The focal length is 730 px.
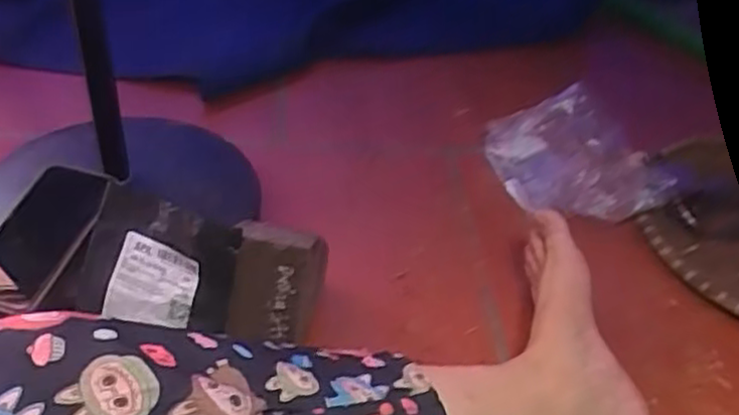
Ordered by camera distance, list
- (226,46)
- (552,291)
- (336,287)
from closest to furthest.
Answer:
1. (552,291)
2. (336,287)
3. (226,46)

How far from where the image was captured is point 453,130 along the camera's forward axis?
2.876 ft

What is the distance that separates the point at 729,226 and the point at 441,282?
0.33 metres

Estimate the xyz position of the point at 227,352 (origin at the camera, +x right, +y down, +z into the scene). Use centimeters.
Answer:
(-8.0, 8.2, 41.5)

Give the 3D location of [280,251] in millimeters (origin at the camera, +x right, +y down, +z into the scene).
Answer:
(-67, 33, 554)

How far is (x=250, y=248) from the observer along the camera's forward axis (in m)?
0.55

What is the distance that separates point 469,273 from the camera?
2.346 ft

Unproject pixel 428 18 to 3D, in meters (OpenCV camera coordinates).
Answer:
(0.085, -0.272, 1.056)

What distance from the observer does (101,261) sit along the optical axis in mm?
597

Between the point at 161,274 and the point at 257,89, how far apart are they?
39.4cm

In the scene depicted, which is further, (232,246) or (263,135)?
(263,135)

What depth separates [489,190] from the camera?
809 mm

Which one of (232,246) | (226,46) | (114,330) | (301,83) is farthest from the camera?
(226,46)

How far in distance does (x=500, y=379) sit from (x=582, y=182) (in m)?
0.29

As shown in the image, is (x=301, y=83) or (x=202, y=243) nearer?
(x=202, y=243)

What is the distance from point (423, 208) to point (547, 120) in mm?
177

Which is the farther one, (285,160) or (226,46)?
(226,46)

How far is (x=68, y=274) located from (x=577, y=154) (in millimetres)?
500

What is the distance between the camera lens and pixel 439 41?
108.0 cm

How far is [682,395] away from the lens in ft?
2.05

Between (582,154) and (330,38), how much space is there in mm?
440

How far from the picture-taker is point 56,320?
0.37 metres

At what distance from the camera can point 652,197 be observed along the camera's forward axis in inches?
29.49
